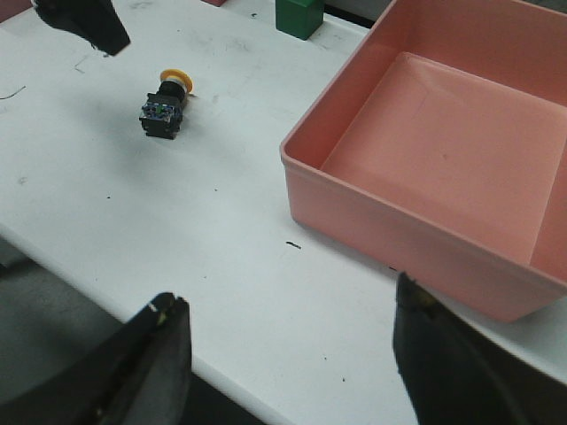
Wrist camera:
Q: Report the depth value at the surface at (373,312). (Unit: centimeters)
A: I'd say 37.9 centimeters.
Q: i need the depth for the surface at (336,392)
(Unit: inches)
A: 13.5 inches, roughly.
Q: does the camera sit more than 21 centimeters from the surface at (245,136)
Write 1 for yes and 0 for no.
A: 1
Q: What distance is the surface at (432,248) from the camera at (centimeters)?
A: Roughly 33.5 centimeters from the viewpoint.
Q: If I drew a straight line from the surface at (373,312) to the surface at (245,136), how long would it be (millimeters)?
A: I'd say 237 millimeters.
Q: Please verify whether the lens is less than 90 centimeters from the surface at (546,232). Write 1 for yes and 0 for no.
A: 1
